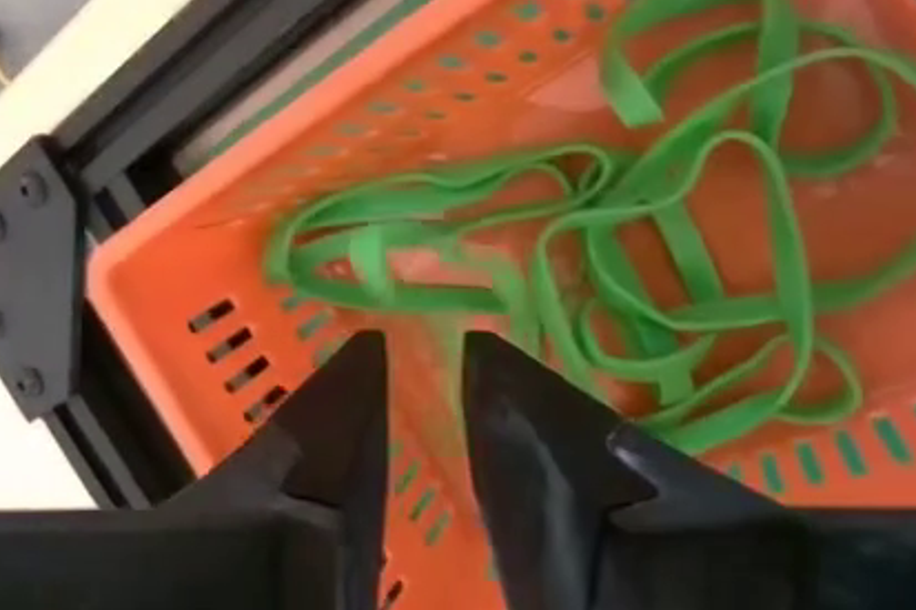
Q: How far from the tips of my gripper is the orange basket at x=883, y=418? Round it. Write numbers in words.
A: ten centimetres
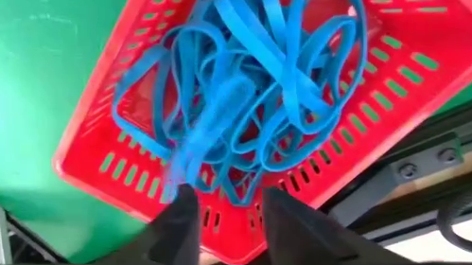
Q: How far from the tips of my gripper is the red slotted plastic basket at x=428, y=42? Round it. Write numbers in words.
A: ten centimetres
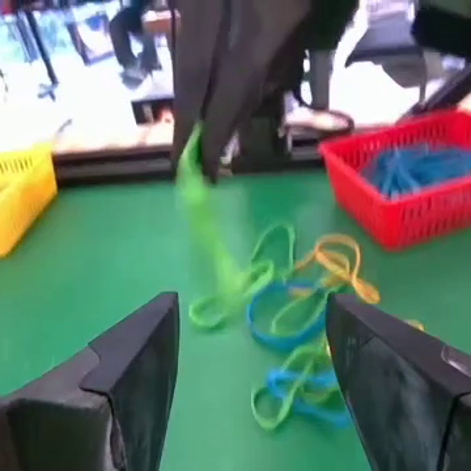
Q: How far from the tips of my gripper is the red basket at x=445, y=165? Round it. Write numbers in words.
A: thirty-two centimetres
